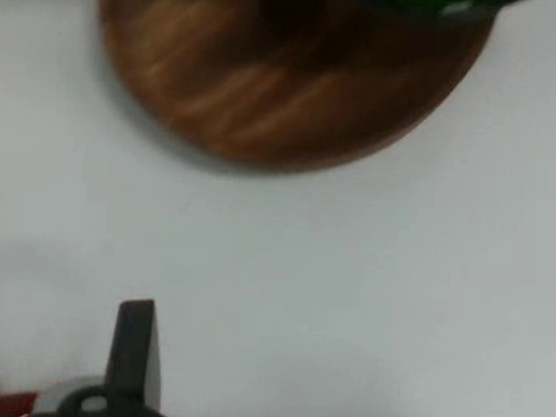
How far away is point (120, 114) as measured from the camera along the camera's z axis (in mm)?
351

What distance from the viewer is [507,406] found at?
0.313 metres

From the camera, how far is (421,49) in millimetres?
349

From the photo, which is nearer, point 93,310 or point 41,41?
point 93,310

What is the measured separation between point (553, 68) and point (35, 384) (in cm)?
21.3

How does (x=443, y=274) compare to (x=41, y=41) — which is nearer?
(x=443, y=274)

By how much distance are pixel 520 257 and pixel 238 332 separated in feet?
0.322

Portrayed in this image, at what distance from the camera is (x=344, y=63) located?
0.350 m

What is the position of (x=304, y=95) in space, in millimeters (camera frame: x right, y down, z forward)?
(10, -41, 347)

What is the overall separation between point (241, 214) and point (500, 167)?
91 mm

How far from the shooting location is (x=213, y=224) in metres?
0.336

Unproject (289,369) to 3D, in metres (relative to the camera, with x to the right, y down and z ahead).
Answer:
(0.004, 0.054, 0.319)

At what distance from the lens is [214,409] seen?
31.5 cm

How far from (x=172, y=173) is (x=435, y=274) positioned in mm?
99

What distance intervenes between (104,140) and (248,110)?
0.054 meters

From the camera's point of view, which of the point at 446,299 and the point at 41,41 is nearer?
the point at 446,299

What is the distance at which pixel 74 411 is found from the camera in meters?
0.132

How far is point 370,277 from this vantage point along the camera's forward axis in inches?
12.91

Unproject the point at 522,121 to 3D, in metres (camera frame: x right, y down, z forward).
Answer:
(0.085, -0.030, 0.343)

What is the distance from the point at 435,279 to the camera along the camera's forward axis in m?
0.327

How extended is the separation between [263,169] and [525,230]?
9.2 centimetres
